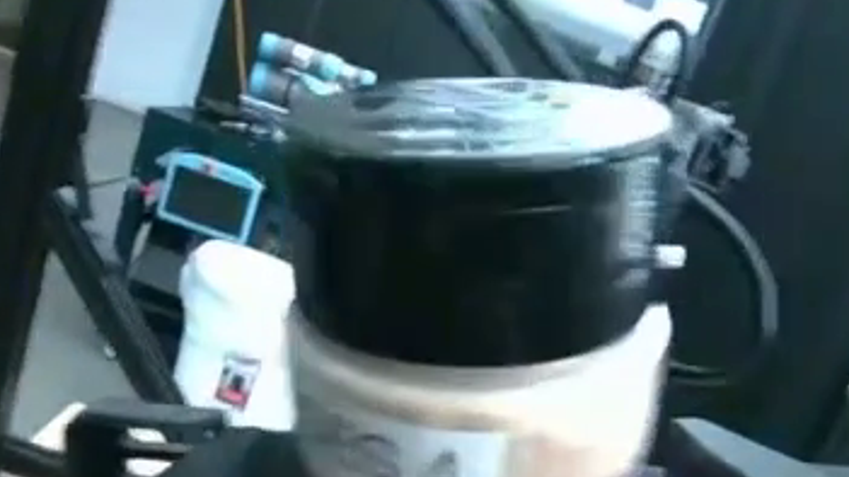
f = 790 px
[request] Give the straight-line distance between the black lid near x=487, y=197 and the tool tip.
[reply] 46 mm
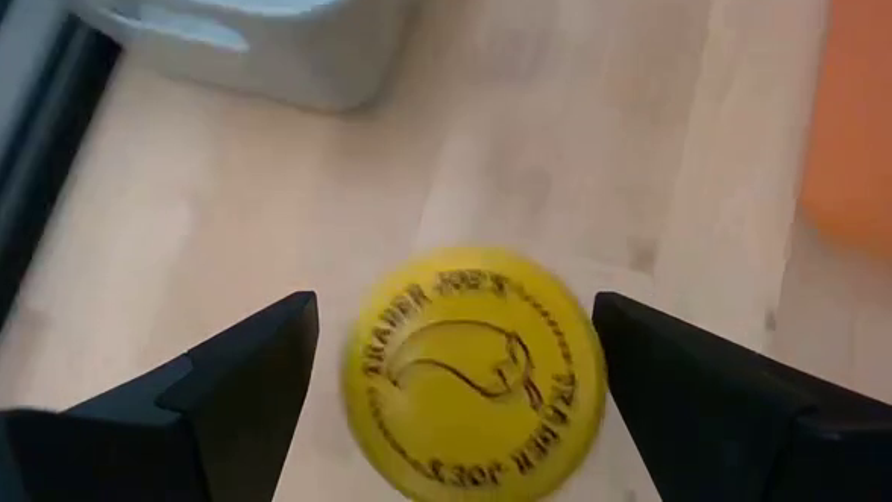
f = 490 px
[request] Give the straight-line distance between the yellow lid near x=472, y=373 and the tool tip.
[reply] 22 mm
